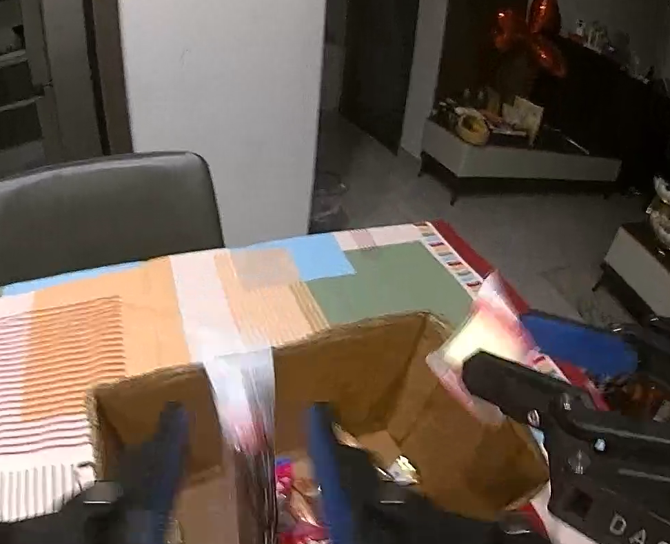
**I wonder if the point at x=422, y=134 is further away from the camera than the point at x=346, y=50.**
no

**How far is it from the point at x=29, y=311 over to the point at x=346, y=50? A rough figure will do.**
333 cm

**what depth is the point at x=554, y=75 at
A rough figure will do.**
211 cm

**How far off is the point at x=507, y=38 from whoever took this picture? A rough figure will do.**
210 cm

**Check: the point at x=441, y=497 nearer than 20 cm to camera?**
no

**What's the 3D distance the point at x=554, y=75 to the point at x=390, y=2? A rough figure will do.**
117 cm

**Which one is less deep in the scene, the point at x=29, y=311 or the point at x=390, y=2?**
the point at x=29, y=311

